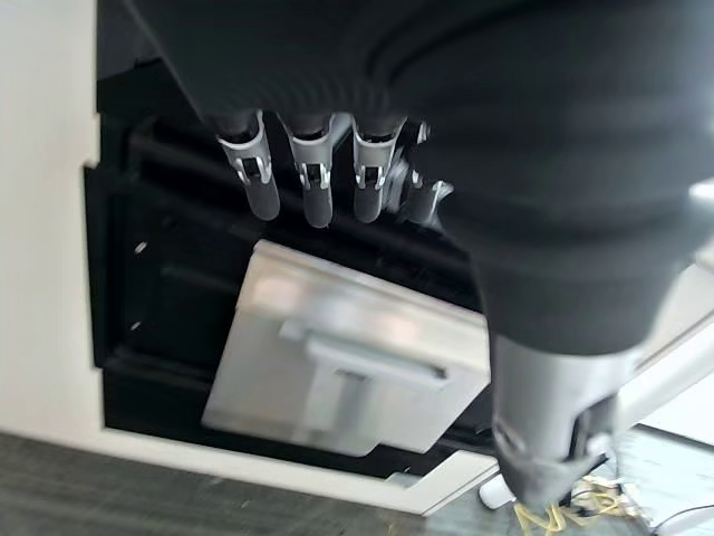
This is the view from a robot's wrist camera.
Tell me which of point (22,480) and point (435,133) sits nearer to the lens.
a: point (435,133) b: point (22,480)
a
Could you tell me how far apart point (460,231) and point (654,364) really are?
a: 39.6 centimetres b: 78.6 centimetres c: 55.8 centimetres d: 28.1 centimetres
c
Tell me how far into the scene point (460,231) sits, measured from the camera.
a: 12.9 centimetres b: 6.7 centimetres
b
